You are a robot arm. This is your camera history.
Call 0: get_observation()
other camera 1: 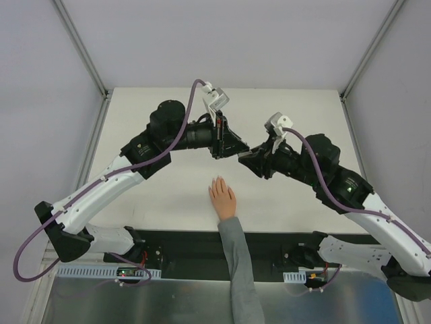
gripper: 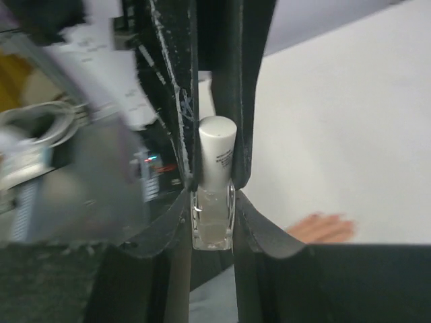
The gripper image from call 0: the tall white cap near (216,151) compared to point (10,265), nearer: point (10,265)
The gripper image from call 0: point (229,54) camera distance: 103 mm
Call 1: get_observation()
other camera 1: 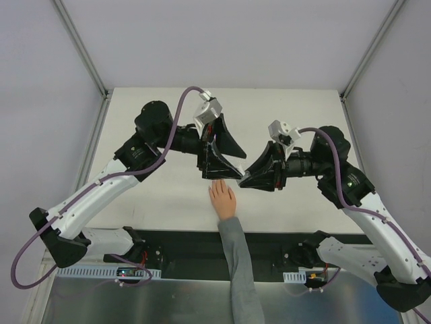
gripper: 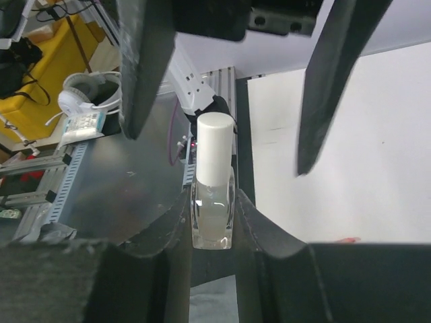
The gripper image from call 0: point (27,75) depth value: 2776 mm
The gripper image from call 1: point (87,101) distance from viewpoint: 802 mm
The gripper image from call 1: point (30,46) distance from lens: 2291 mm
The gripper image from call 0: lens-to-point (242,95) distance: 101 mm
